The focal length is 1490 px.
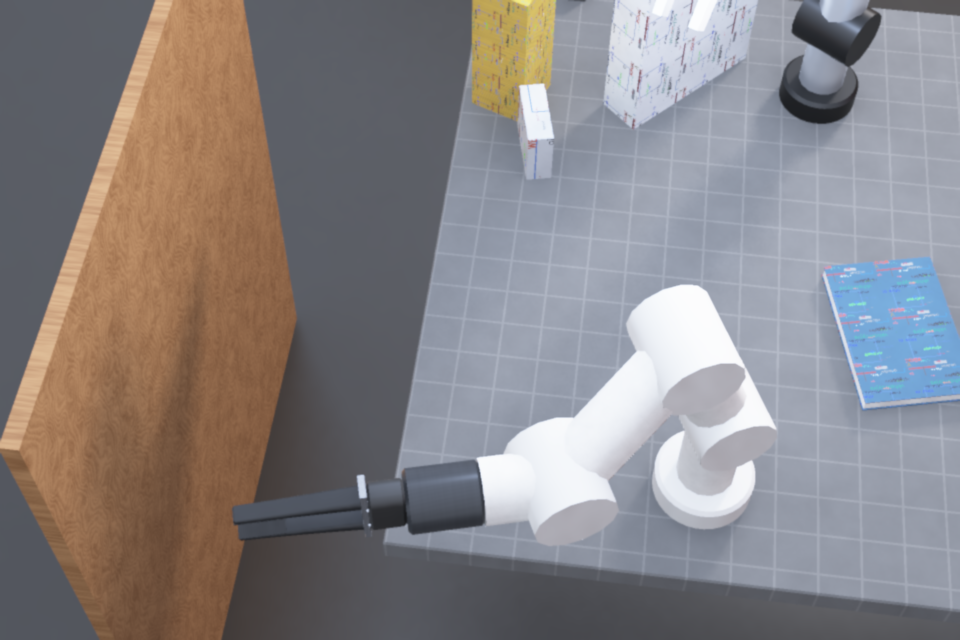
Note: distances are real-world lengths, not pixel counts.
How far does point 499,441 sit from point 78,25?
76.35 inches

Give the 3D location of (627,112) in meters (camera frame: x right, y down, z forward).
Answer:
(0.177, -0.249, 1.789)

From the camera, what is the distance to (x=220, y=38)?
1968 millimetres

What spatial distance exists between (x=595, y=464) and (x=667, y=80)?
65.8 centimetres

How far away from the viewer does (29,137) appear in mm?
2952

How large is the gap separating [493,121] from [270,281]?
0.757 m

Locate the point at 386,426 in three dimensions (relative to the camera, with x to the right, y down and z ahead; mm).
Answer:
(-162, 185, 2586)

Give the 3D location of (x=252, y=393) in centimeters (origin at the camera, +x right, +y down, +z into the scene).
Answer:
(-36.6, 11.8, 240.2)

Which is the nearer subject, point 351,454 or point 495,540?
point 495,540

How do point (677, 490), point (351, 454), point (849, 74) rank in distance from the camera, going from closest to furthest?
point (677, 490) → point (849, 74) → point (351, 454)

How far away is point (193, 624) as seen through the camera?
2.168m

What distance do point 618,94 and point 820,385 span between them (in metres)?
0.435

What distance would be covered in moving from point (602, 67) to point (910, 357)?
0.536m

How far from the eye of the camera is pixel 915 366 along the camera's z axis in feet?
5.231

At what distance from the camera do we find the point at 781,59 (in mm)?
1868

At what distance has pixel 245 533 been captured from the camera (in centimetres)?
129.4

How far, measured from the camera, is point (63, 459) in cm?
152.7

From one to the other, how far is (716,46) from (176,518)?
938 millimetres

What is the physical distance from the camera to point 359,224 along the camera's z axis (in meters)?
2.835

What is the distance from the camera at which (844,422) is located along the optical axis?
157.3 centimetres

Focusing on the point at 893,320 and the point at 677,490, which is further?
the point at 893,320

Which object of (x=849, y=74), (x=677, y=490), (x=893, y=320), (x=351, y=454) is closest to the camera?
(x=677, y=490)

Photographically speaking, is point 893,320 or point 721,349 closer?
point 721,349
